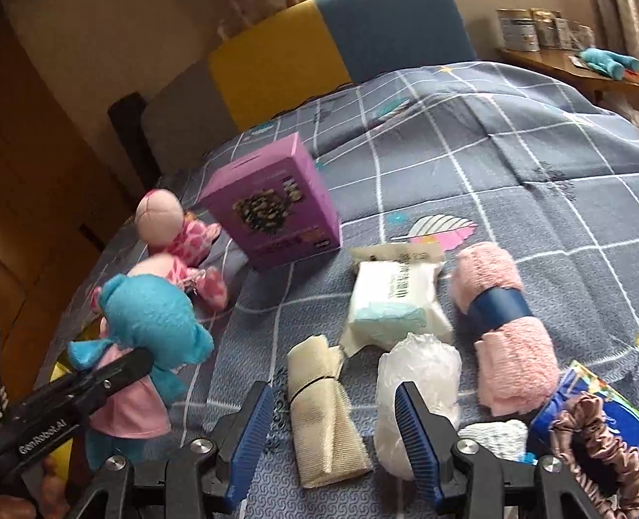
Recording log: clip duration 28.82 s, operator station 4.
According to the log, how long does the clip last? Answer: 28.82 s
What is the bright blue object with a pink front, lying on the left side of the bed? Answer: A soft toy
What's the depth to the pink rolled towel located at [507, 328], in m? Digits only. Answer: 0.150
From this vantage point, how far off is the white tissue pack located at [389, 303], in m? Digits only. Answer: 0.213
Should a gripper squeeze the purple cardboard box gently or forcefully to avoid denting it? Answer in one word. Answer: Gently
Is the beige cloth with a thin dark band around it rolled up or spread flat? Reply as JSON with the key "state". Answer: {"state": "rolled up"}
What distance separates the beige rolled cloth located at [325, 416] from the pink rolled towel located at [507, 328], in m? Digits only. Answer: 0.126
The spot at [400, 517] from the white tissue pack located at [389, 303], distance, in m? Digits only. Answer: 0.147
